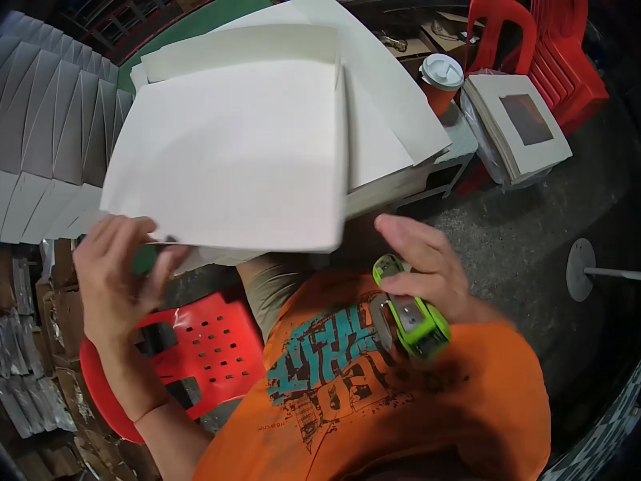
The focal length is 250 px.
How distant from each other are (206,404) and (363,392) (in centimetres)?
77.9

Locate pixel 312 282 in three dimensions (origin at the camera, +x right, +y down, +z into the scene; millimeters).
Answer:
(-18, 91, 527)

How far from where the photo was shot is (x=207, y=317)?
753mm

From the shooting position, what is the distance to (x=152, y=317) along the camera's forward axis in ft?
2.291

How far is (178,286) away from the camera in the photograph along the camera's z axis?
120.0 centimetres

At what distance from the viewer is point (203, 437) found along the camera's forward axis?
24.3 centimetres

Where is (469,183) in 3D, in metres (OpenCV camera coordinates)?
(0.723, -0.276, 1.012)

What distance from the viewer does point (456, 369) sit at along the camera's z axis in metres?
0.207

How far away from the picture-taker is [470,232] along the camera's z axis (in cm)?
102.0

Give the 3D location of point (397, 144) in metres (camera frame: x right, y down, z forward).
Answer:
(0.081, -0.100, 0.234)

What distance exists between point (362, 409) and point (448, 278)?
14.6cm

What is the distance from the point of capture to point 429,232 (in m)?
0.182

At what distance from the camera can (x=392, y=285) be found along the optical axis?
0.183m

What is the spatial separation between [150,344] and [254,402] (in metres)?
1.208

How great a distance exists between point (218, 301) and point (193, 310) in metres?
0.123

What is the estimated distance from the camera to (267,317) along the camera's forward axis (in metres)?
0.580

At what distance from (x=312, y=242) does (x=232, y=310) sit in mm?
645
